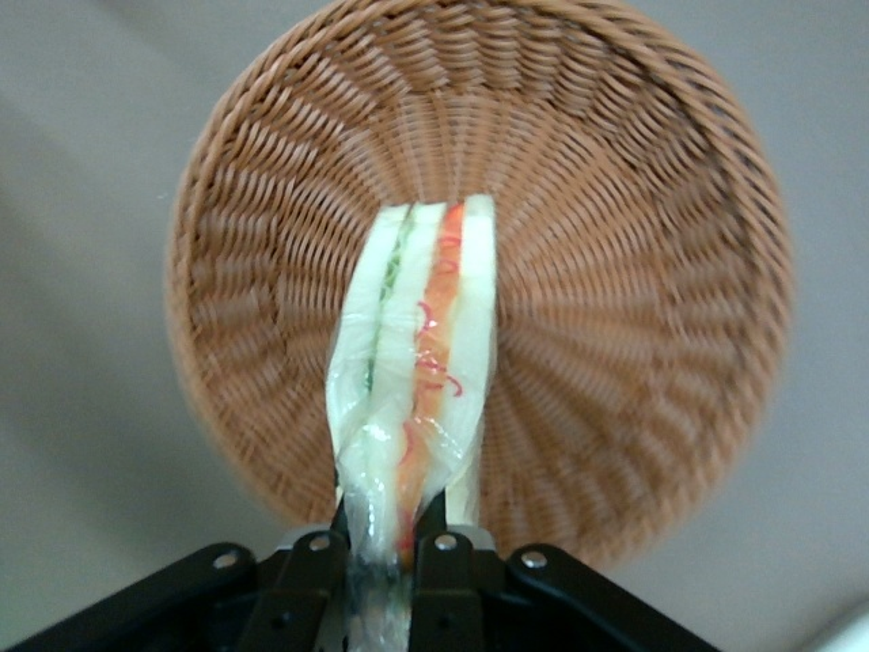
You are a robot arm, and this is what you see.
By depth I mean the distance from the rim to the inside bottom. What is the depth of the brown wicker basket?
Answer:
4.6 centimetres.
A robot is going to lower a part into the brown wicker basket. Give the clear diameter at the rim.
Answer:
27.0 centimetres.
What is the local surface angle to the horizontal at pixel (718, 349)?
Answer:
61 deg.
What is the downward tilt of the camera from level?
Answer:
77 deg.
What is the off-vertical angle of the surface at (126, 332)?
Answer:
90 deg.
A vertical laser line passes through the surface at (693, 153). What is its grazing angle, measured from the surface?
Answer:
24 deg.
